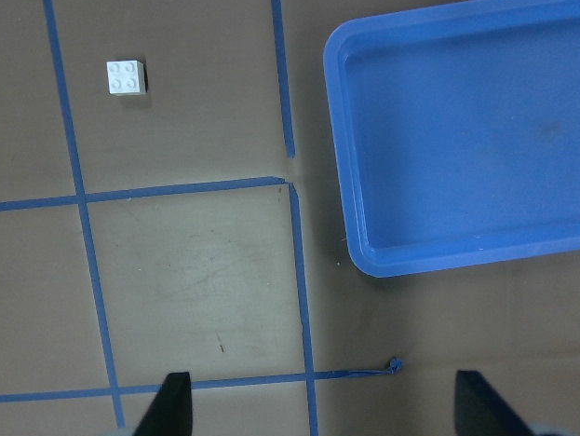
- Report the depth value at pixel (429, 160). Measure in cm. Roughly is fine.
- 47 cm
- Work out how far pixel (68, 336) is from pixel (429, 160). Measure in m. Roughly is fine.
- 0.48 m
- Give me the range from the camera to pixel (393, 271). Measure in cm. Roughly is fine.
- 47 cm
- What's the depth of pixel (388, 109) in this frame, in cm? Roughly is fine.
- 47 cm
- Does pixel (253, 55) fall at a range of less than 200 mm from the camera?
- no
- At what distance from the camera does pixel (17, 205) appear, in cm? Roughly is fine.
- 50 cm
